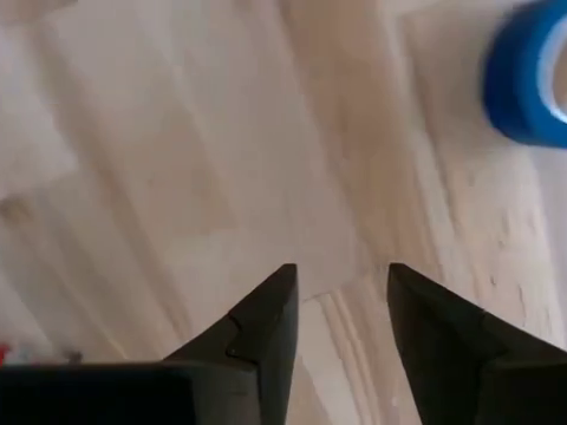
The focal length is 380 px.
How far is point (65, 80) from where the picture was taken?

Looks like 13.8 cm.

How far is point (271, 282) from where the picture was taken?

Looks like 9.2 cm.

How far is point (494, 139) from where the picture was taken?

Looks like 16.1 cm.

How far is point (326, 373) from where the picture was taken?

Looks like 17.9 cm.

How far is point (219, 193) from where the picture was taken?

Looks like 15.3 cm.

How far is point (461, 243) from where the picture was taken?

Looks like 17.1 cm.

